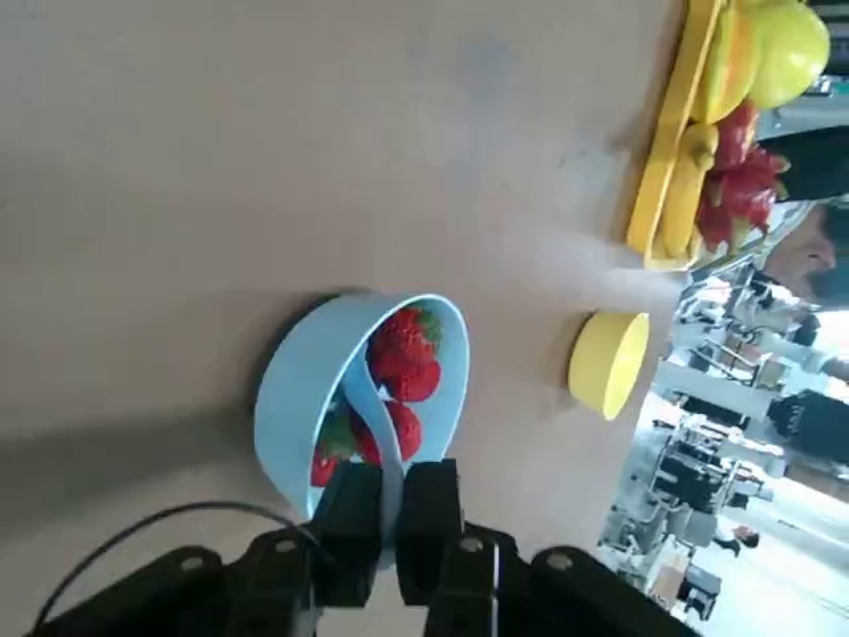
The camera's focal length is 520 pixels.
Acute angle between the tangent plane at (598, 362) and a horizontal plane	75°
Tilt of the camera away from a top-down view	55°
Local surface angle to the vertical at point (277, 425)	6°
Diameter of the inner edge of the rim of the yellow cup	110 millimeters
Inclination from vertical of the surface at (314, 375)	8°
